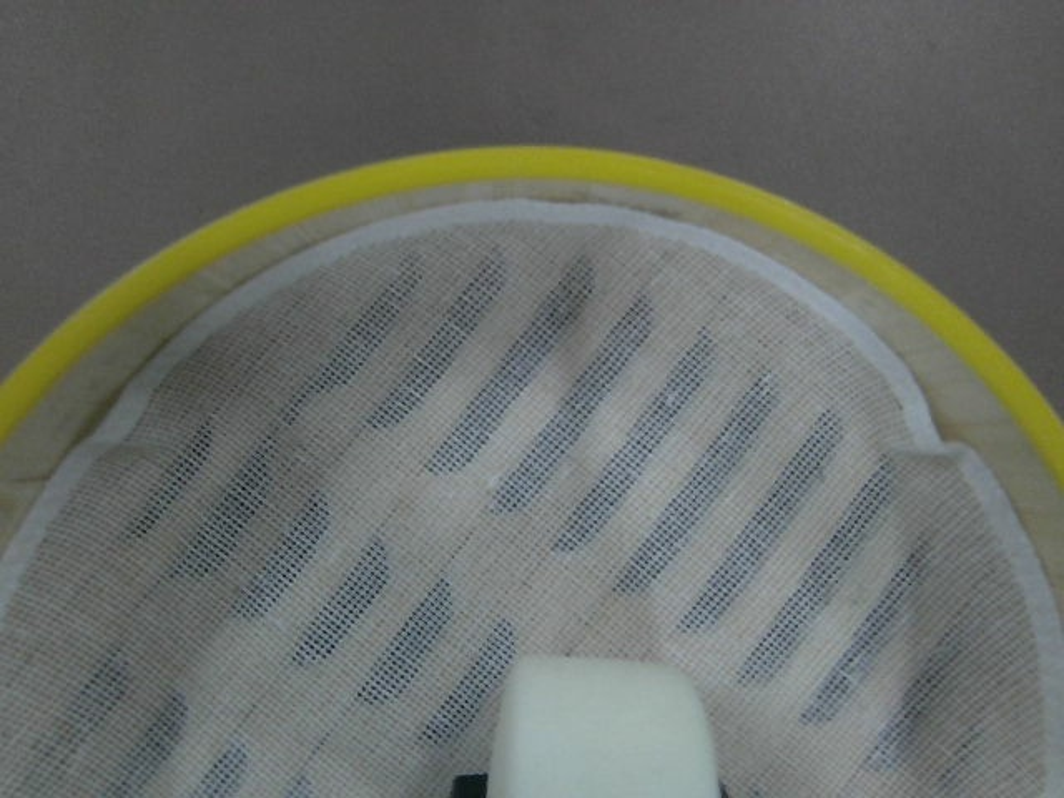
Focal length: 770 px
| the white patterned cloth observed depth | 16 centimeters |
